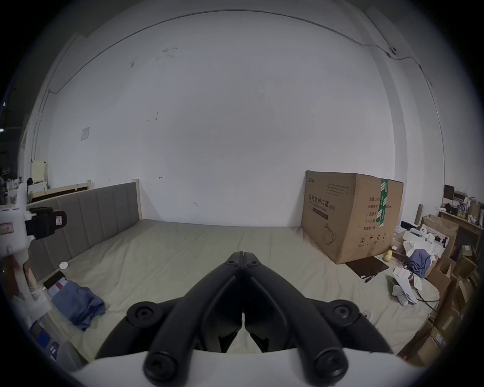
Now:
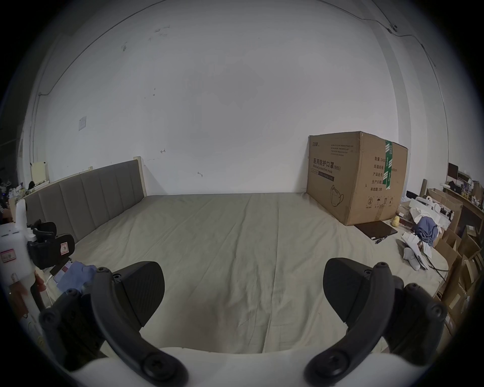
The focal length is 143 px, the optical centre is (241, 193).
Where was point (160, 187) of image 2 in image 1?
[156, 212]
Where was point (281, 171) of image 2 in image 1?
[276, 206]
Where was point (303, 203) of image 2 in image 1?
[296, 239]
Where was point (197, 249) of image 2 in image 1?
[189, 285]
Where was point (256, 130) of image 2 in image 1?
[254, 164]
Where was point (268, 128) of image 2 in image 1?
[265, 163]
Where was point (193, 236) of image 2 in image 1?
[186, 271]
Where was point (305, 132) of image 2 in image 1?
[302, 168]
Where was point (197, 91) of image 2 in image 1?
[198, 120]
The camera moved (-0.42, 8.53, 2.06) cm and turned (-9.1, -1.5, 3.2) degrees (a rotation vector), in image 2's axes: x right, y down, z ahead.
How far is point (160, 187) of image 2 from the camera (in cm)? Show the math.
In image 1: (156, 212)
Lens distortion: too large to triangulate
Estimated depth ≈ 120.8 cm
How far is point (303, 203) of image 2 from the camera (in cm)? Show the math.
In image 1: (296, 239)
Lens distortion: small
With the camera's turn undone = (296, 239) rotated by (9.1, 1.5, -3.2) degrees = (300, 212)
Parallax in y = 212 - 203 = 9 px, too small to triangulate
Estimated depth ≈ 95.4 cm
